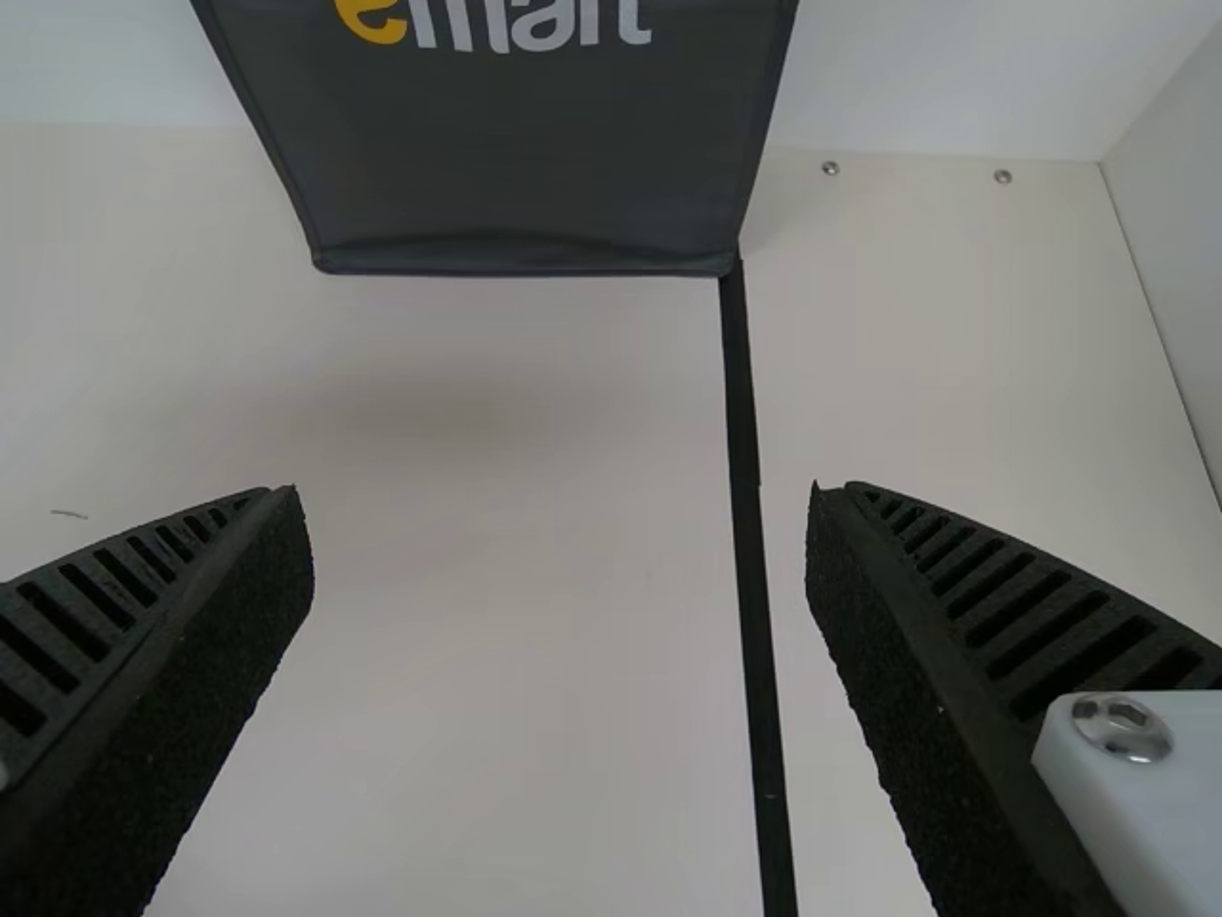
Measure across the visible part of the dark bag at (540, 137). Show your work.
Real size ≈ 29.0 cm
Opposite edges: (260, 137), (764, 137)
Apparent size = 764 - 260 = 504 px
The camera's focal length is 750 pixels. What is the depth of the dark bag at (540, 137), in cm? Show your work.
Depth = focal length × real size / apparent size = 750 × 29.0 / 504 = 43.2 cm
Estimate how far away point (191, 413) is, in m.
0.47
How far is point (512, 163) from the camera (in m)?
0.43
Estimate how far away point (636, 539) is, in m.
0.45
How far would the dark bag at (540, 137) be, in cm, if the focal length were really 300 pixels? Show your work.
Depth = focal length × real size / apparent size = 300 × 29.0 / 504 = 17.3 cm
